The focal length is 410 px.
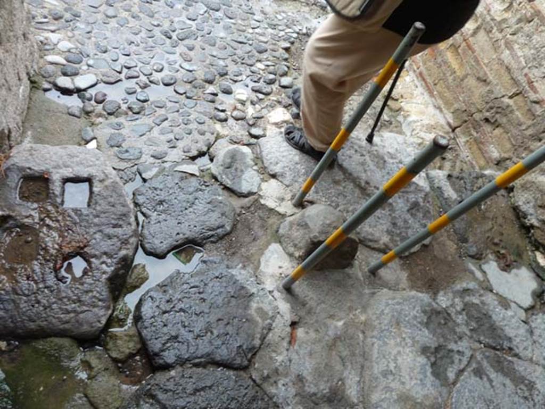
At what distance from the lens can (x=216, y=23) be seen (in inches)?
114

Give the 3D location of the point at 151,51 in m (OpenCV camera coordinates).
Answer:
(-0.75, -0.95, 2.51)

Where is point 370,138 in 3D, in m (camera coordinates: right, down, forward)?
(0.59, -0.40, 2.45)

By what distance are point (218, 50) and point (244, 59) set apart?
0.18 m

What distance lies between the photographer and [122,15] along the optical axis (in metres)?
2.64

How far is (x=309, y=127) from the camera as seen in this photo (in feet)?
7.02

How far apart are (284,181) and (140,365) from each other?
1109 millimetres

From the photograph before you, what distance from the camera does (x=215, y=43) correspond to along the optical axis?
2740 millimetres

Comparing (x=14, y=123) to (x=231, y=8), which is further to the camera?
(x=231, y=8)

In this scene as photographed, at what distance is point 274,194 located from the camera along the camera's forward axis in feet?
6.81

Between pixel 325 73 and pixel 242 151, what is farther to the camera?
pixel 242 151

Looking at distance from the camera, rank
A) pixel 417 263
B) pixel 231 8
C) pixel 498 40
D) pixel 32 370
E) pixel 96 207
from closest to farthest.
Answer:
pixel 32 370, pixel 96 207, pixel 417 263, pixel 498 40, pixel 231 8

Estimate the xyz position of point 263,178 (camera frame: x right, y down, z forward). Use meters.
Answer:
(-0.05, -0.13, 2.13)

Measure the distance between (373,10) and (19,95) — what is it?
1602 mm

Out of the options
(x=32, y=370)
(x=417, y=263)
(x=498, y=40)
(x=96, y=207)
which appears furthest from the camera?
(x=498, y=40)

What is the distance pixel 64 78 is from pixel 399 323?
2.07 m

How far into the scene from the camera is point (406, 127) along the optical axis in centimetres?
271

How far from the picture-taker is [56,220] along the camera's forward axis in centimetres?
160

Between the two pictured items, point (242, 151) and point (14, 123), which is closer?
point (14, 123)

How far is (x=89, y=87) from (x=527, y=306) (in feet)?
8.33

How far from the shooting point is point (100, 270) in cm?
155

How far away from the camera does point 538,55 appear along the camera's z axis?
88.4 inches

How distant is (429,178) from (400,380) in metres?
1.24
